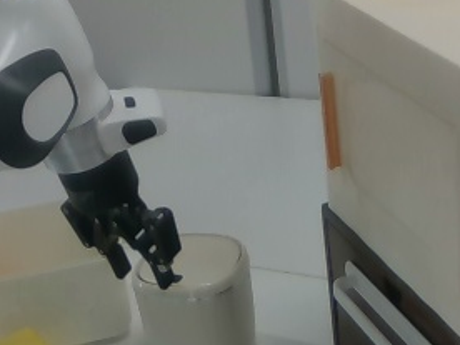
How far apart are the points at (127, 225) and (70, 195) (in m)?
0.067
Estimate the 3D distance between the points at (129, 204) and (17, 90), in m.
0.207
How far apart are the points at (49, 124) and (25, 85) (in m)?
0.040
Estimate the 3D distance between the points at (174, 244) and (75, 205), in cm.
10.9
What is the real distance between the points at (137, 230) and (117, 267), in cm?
9.0
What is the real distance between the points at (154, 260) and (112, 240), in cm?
7.6
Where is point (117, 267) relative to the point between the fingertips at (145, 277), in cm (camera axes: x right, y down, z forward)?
-3.2, -1.1, 0.5
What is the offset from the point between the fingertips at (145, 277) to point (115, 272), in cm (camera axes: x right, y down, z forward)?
-3.4, -0.6, 0.6
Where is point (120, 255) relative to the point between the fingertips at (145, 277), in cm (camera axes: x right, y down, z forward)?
-2.8, -2.4, 0.6
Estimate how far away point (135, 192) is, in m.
1.027
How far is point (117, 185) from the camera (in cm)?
100.5
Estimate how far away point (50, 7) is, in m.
0.885
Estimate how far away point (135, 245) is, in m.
1.054
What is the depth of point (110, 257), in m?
1.117
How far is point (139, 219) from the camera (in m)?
1.033
